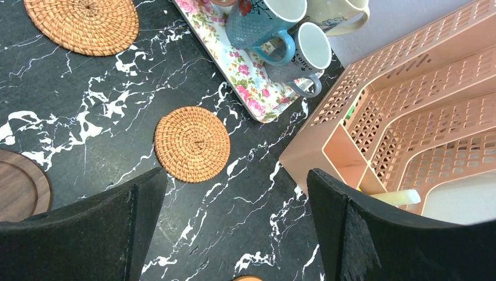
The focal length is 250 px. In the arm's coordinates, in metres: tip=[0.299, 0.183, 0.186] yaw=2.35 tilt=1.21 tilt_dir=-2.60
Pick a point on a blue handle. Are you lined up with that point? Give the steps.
Blue handle: pixel (281, 34)
Where the gripper would land, going straight down: (159, 192)
Error right in the image ≈ 0.112 m
Error up in the image ≈ 0.196 m
Image right, in the arm's axes = (cos(yaw), sin(yaw)) = (cos(2.35), sin(2.35)) = (-0.703, 0.711)
Image up, in the arm's axes = (-sin(yaw), cos(yaw)) = (-0.711, -0.703)
Move = error right · image right + error up · image up = 0.112 · (-0.703, 0.711) + 0.196 · (-0.711, -0.703) = (-0.218, -0.058) m
Goal = tip + move = (0.299, 0.183) + (-0.218, -0.058) = (0.081, 0.125) m
Distance to move = √((-0.218)² + (-0.058)²) = 0.226 m
Lined up (within 0.02 m)? 0.226 ≥ 0.02, so no
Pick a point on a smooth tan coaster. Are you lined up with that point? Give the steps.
Smooth tan coaster: pixel (192, 141)
Where the gripper would land, going straight down: (159, 192)
Error right in the image ≈ 0.034 m
Error up in the image ≈ 0.064 m
Image right, in the arm's axes = (cos(yaw), sin(yaw)) = (cos(2.35), sin(2.35)) = (-0.703, 0.711)
Image up, in the arm's axes = (-sin(yaw), cos(yaw)) = (-0.711, -0.703)
Move = error right · image right + error up · image up = 0.034 · (-0.703, 0.711) + 0.064 · (-0.711, -0.703) = (-0.069, -0.021) m
Goal = tip + move = (0.299, 0.183) + (-0.069, -0.021) = (0.230, 0.162) m
Distance to move = √((-0.069)² + (-0.021)²) = 0.072 m
Lined up (within 0.02 m)? 0.072 ≥ 0.02, so no
